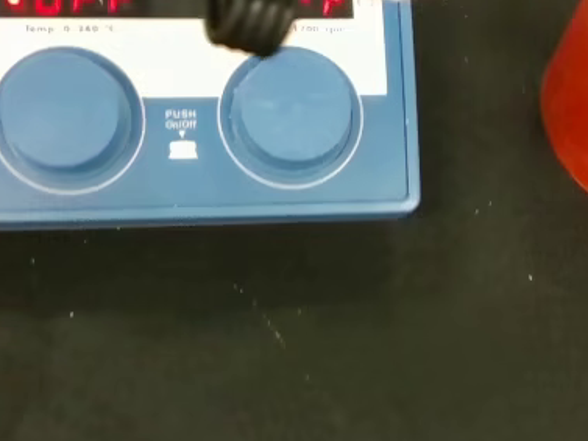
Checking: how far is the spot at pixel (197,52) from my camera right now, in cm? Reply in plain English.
Seen from the camera, the spot at pixel (197,52) lies at a depth of 27.8 cm.
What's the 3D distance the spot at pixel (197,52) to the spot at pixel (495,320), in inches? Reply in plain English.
The distance of the spot at pixel (197,52) from the spot at pixel (495,320) is about 4.8 in.
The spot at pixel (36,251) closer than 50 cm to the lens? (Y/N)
Y
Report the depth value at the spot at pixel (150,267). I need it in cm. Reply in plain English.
The distance between the lens and the spot at pixel (150,267) is 29.2 cm.
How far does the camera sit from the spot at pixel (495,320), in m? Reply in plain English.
The spot at pixel (495,320) sits 0.293 m from the camera.
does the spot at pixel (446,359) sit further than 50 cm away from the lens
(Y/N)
N
